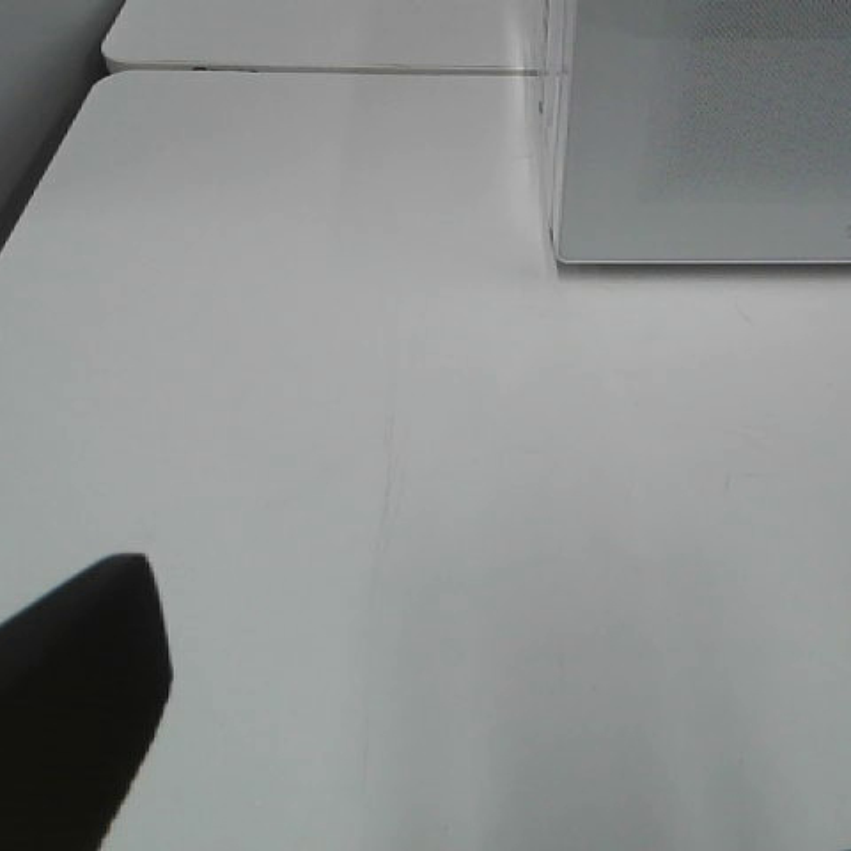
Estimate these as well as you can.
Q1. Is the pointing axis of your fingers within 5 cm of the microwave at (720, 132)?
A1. nope

